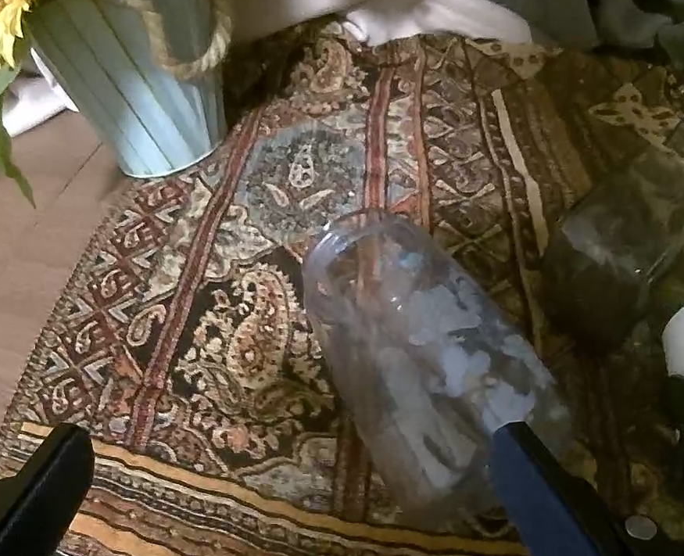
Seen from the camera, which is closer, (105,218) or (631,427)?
(631,427)

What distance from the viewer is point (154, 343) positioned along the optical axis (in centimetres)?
24.1

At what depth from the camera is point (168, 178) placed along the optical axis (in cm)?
34.2

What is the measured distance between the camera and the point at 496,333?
0.148 meters

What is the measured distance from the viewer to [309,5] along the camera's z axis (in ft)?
1.207

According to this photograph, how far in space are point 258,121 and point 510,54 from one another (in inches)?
8.85

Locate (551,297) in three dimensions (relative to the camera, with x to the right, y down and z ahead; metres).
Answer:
(0.101, 0.009, 0.215)

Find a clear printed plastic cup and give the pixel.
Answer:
[422,353]

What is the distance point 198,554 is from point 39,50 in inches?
12.11

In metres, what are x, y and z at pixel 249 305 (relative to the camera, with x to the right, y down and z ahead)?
(-0.049, 0.015, 0.252)

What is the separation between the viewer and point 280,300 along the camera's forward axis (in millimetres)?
252

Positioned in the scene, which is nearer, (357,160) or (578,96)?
(357,160)

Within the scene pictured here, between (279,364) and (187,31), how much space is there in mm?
212

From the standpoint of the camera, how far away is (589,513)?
0.237 feet

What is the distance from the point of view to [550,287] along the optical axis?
0.210m

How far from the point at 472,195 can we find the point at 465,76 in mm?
168

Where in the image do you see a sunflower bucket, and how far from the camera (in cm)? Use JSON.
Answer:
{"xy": [141, 87], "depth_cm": 27.7}

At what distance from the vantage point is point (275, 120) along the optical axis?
1.235 feet

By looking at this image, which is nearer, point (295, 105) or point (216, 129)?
point (216, 129)
